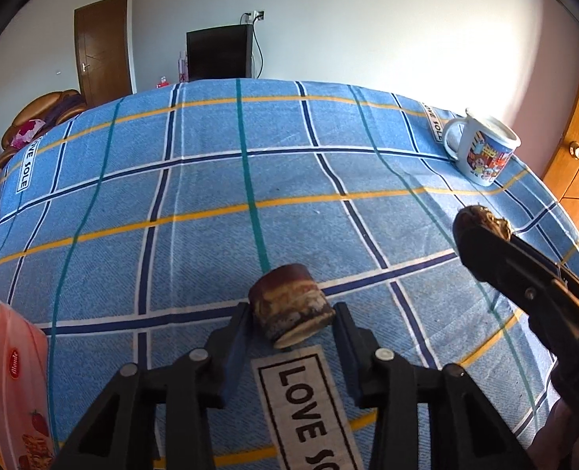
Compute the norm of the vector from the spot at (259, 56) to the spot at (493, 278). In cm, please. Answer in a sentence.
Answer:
The estimated distance from the spot at (493, 278) to the spot at (259, 56) is 168.4 cm.
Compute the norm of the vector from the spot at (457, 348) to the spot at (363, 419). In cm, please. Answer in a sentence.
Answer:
The estimated distance from the spot at (363, 419) to the spot at (457, 348) is 7.8 cm.
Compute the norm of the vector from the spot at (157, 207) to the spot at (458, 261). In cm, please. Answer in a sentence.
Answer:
The estimated distance from the spot at (458, 261) to the spot at (157, 207) is 25.0 cm.
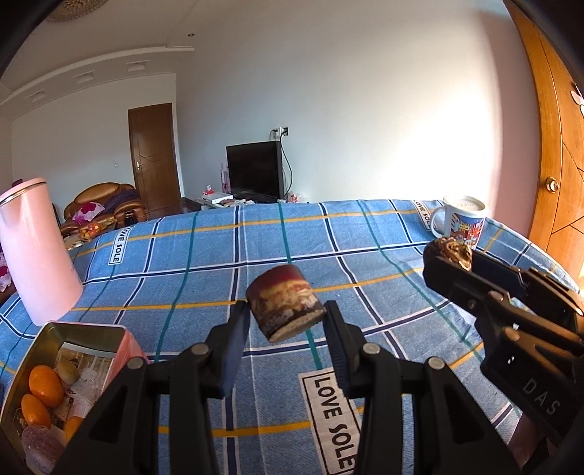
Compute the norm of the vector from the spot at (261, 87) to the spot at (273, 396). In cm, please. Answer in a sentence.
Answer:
The estimated distance from the spot at (273, 396) to the spot at (261, 87) is 211.4 cm.
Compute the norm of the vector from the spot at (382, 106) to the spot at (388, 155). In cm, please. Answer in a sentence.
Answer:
The estimated distance from the spot at (388, 155) to the spot at (382, 106) is 29.2 cm.
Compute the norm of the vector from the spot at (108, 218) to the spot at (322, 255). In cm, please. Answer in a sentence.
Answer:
The estimated distance from the spot at (322, 255) to the spot at (108, 218) is 307.6 cm.
